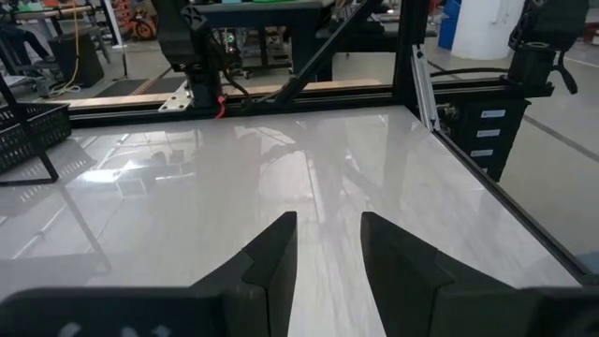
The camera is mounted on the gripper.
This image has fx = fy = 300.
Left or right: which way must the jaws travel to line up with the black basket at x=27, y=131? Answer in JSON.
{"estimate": "left"}
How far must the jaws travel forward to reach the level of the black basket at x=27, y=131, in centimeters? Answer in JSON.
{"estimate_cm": 26.1}
